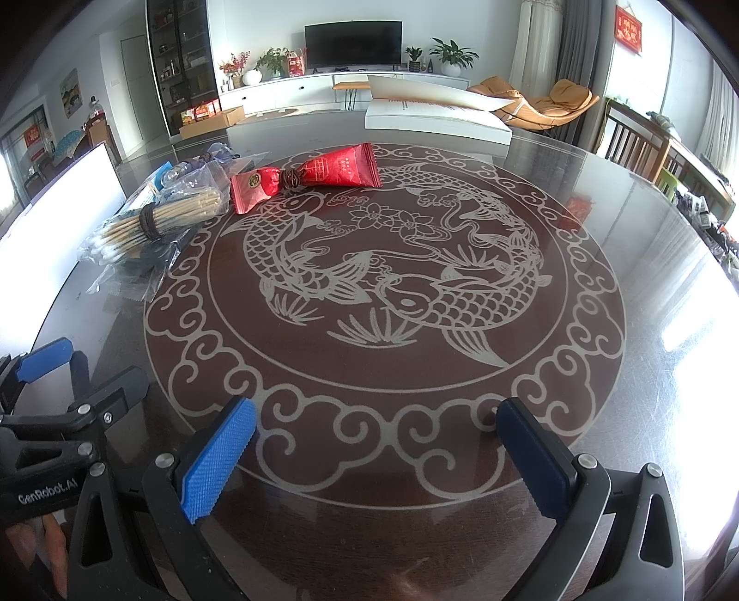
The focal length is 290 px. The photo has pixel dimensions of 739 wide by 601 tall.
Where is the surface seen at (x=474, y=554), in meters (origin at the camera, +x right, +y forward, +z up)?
(0.039, 0.078, -0.092)

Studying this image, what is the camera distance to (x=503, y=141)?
12.28 inches

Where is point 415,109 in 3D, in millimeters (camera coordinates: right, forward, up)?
(59, 320, 292)

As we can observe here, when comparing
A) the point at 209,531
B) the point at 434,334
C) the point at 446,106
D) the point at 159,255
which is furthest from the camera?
the point at 446,106

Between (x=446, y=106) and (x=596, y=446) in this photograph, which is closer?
(x=596, y=446)

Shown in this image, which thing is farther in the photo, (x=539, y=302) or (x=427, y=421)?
(x=539, y=302)

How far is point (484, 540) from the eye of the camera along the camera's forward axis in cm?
8.1

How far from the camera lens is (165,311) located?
0.146 meters

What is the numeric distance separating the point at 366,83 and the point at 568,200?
7.900 ft

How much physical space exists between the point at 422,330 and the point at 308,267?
3.03 inches

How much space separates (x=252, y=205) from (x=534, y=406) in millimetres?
236

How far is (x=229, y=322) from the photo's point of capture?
0.142m

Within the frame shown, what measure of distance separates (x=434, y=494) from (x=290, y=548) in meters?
0.061

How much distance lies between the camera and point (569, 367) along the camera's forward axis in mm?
124

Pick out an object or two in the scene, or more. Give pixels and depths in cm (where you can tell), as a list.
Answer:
- dark glass table (415, 287)
- swabs (173, 211): 15.5 cm
- open book (439, 118): 30.6 cm

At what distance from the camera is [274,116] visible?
1.919 metres

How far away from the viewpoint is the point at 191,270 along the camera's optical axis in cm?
16.7

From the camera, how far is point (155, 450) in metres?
0.097
